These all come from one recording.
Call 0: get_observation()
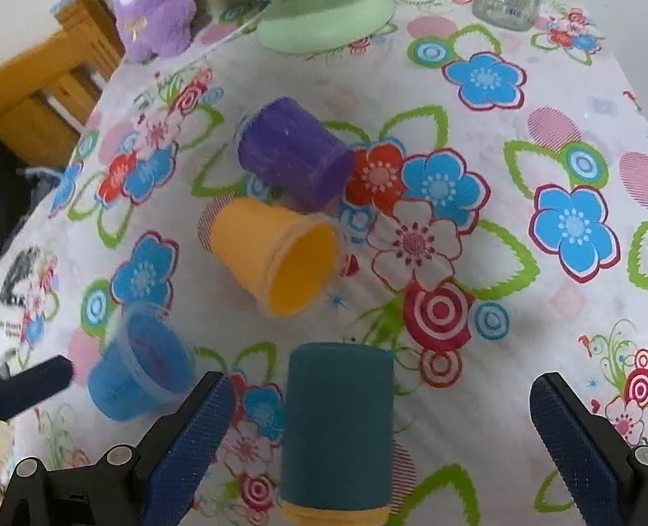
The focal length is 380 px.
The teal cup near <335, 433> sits 0.190 meters from the camera.
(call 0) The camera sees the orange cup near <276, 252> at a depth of 0.215 meters.
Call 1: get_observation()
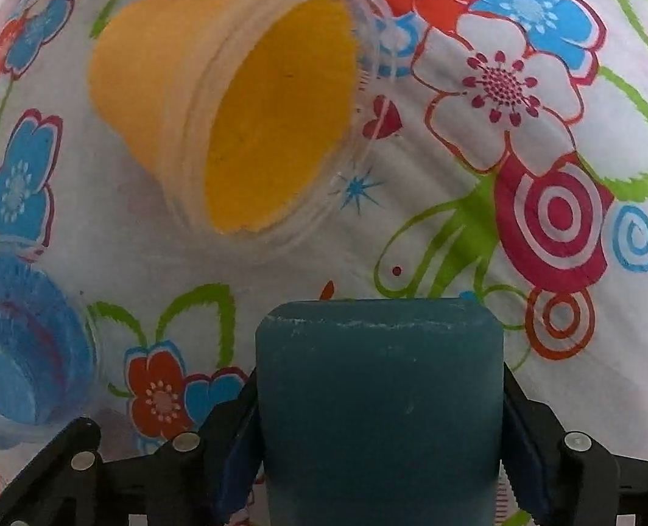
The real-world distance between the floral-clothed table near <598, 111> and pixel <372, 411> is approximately 0.144 meters.
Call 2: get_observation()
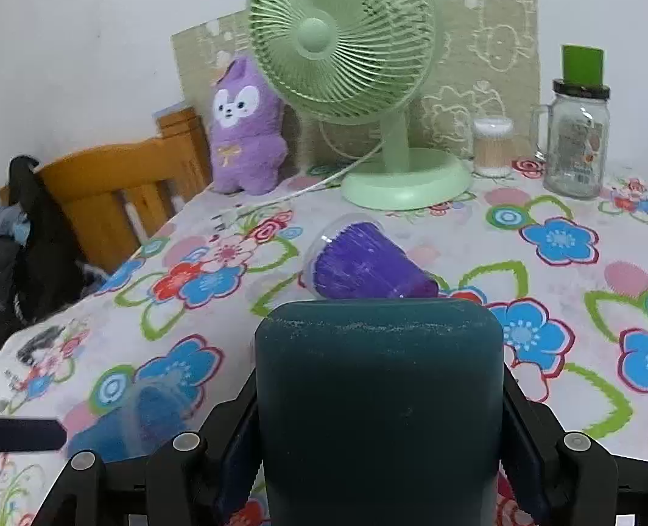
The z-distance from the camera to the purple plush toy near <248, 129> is 0.518 meters.
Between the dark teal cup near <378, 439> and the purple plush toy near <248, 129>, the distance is 0.516 meters.
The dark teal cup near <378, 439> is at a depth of 0.076 meters.
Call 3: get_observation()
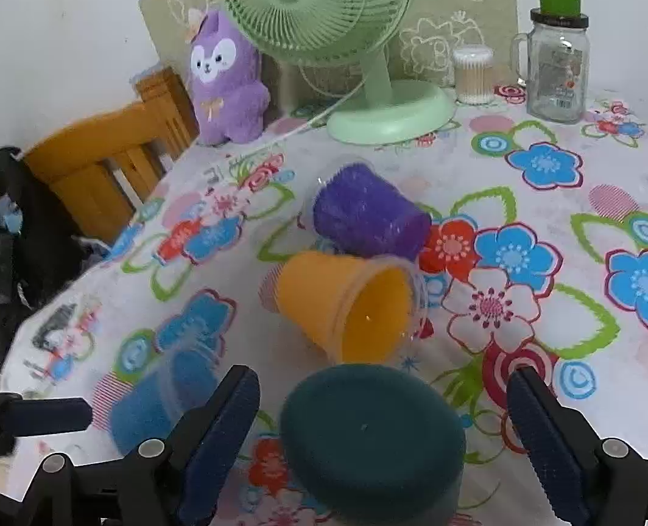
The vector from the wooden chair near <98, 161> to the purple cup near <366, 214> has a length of 0.754 meters.
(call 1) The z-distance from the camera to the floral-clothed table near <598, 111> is 0.114 meters.
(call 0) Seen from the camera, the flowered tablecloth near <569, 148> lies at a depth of 0.268 meters.
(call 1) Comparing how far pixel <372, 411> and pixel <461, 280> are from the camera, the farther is pixel <461, 280>.
